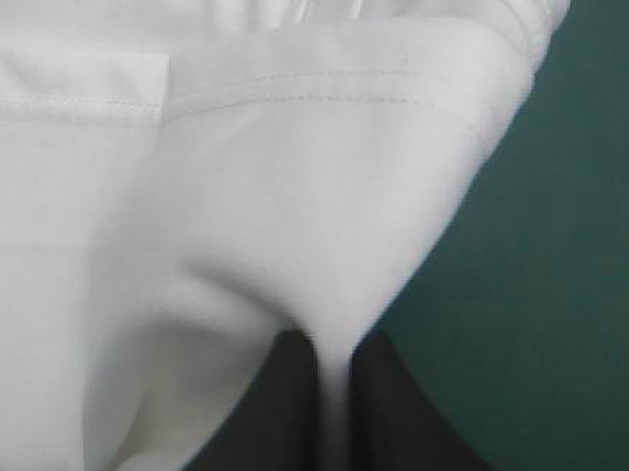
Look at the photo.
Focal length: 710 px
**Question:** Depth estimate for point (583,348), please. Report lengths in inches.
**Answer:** 9.8in

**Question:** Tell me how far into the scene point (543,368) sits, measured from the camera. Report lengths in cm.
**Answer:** 24.8cm

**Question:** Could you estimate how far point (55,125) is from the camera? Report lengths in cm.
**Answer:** 19.1cm

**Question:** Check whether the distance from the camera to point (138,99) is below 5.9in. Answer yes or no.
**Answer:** No

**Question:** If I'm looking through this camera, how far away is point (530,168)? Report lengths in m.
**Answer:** 0.245m

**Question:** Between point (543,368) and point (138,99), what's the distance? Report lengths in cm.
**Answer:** 16.1cm

